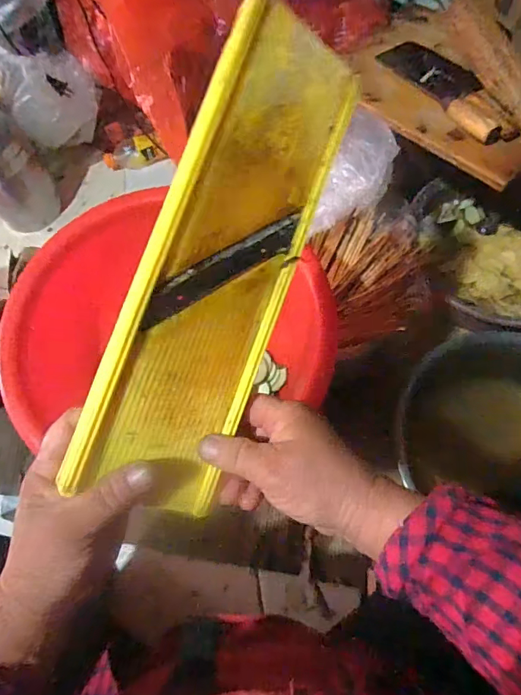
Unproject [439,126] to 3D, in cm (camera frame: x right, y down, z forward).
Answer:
(26.6, -32.6, 64.4)

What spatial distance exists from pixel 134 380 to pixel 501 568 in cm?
23.8

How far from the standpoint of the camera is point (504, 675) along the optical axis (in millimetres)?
231

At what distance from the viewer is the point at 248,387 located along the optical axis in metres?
0.31

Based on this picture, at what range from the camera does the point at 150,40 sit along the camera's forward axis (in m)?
0.72

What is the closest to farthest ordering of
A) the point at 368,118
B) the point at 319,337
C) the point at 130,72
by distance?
the point at 319,337 → the point at 368,118 → the point at 130,72

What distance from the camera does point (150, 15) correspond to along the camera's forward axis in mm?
711

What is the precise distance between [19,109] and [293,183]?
0.78 m

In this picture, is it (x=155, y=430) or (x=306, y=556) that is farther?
(x=306, y=556)

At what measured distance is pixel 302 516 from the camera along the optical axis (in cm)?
26.7

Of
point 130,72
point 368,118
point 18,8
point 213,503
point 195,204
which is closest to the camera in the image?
point 195,204

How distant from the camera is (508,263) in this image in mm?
761

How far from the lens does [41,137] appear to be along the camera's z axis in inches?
34.92

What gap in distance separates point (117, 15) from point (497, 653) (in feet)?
2.89

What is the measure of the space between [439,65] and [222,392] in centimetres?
66.1

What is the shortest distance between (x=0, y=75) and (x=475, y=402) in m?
1.02

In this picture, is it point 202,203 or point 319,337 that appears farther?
point 319,337

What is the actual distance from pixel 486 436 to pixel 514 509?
12.4 cm

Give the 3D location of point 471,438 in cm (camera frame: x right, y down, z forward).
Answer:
(37.2, 16.0, 75.4)

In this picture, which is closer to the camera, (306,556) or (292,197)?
(292,197)

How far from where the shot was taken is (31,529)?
10.68 inches

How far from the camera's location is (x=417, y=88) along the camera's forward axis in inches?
25.97

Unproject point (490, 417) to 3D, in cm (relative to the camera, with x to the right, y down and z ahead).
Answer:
(39.9, 12.2, 74.2)
